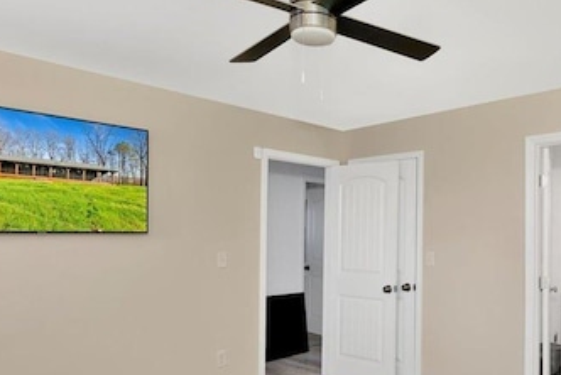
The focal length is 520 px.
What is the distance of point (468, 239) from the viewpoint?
3.98 meters

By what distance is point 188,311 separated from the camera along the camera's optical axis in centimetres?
394

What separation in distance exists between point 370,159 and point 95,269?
2.57 m

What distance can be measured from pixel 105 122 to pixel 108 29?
887 millimetres

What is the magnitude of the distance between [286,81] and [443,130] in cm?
147

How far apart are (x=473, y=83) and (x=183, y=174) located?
219 cm

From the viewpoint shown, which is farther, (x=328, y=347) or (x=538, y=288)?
(x=328, y=347)

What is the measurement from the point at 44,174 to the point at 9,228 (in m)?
0.38

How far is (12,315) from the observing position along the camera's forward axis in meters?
3.22

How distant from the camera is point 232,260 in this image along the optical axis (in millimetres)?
4210

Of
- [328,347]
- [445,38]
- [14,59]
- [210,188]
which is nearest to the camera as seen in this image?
[445,38]

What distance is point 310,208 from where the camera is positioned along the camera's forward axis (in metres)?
7.29

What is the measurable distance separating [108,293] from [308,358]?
276 centimetres

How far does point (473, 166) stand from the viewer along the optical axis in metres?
4.01

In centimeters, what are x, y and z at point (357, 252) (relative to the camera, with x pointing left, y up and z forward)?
(-73, -61, 478)

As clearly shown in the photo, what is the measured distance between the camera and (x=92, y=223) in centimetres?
355

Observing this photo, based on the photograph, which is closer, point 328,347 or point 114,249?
point 114,249

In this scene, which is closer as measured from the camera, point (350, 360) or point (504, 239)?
point (504, 239)

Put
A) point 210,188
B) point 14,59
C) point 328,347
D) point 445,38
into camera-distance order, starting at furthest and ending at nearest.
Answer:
point 328,347 > point 210,188 > point 14,59 > point 445,38

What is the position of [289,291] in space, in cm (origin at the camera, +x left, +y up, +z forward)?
(-12, -125, 617)

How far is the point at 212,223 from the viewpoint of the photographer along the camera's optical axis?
4117 millimetres

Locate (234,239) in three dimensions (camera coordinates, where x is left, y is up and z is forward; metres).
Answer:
(0.36, -0.42, 4.23)

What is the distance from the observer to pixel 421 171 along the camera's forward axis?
4403mm
